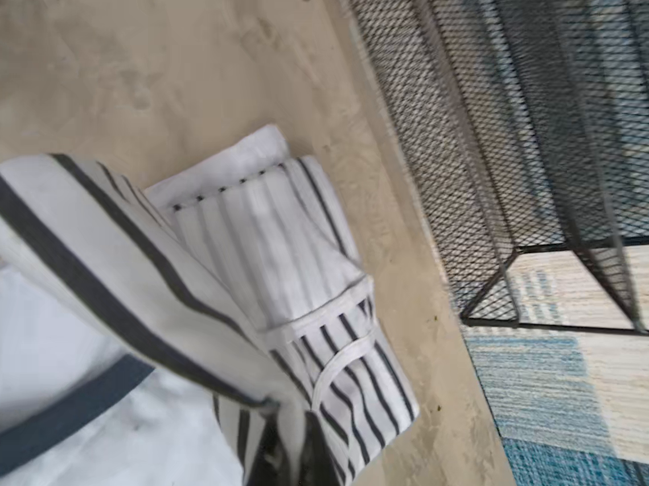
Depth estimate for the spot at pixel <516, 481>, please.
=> 51.6 cm.
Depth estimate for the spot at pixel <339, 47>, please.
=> 37.3 cm.
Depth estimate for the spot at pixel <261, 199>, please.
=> 27.1 cm.
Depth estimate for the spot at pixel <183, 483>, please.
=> 21.2 cm.
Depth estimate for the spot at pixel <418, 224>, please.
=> 43.2 cm.
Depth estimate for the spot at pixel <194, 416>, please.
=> 22.0 cm.
